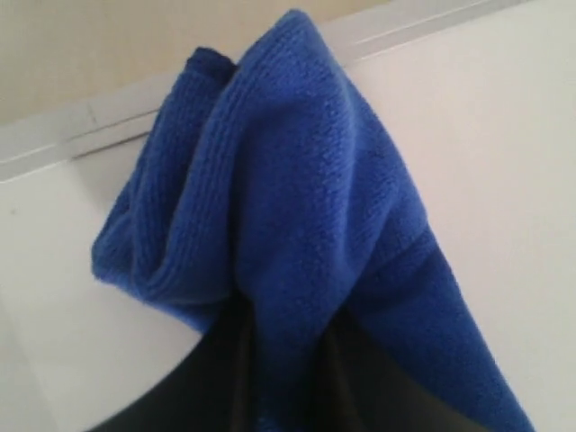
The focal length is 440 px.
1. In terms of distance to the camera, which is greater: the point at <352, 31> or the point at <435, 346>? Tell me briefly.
the point at <352, 31>
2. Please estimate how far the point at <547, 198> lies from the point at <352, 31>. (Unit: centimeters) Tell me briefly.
Looks like 9.2 cm.
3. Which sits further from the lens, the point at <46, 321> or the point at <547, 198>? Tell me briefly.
The point at <547, 198> is deeper.
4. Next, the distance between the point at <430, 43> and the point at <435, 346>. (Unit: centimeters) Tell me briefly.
Approximately 9.7 cm.
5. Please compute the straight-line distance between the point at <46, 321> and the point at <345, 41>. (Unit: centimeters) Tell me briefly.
Looks like 12.2 cm.
